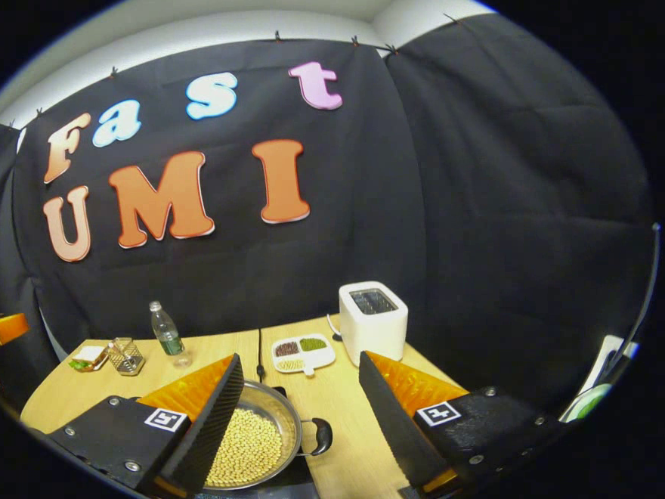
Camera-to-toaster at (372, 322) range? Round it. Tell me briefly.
Looks like 18 inches.
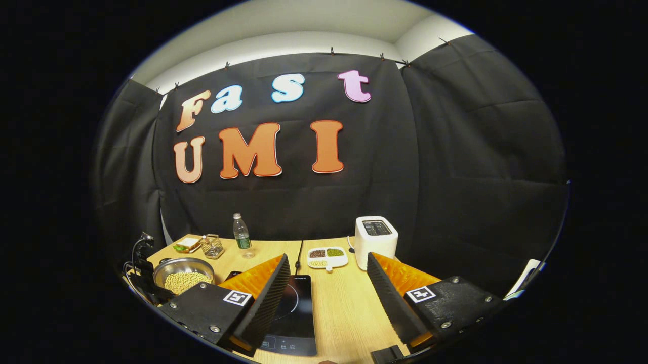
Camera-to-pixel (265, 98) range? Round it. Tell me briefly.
Looks like 31 inches.
